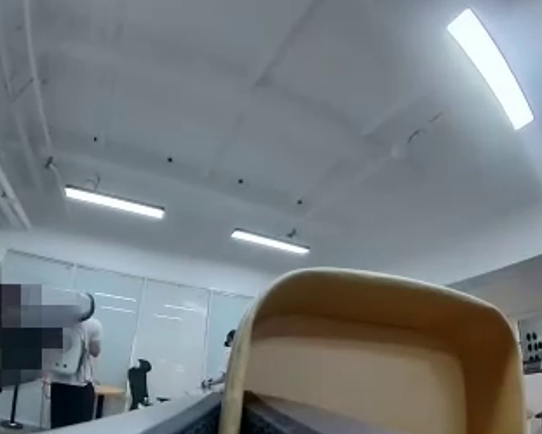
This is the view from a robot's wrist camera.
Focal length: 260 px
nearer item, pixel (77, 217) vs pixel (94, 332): Pixel (94, 332)
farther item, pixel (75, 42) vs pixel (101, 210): Pixel (101, 210)
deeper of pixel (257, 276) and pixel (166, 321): Pixel (257, 276)
